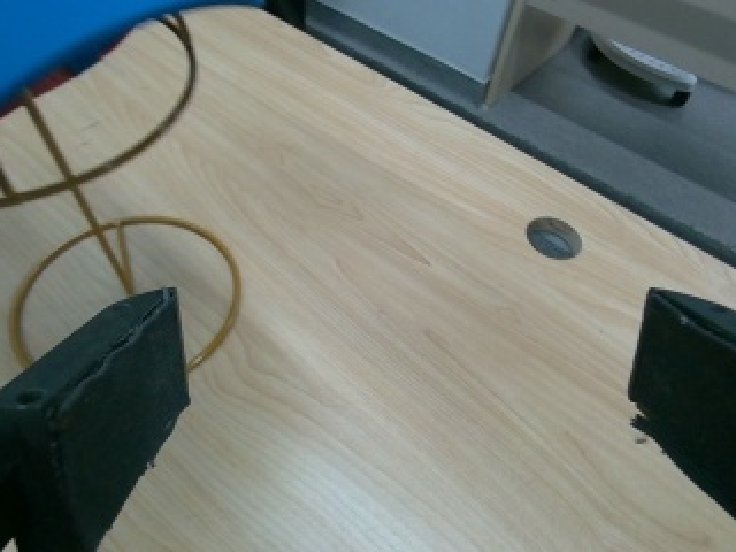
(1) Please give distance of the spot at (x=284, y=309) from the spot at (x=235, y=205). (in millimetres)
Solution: 115mm.
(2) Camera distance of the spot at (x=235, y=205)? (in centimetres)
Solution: 43.0cm.
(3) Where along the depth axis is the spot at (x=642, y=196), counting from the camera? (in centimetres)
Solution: 138.2cm.
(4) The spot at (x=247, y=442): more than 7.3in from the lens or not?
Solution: Yes.
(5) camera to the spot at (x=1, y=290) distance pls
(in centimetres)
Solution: 35.9cm.
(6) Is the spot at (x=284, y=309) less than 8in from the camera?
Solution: No.
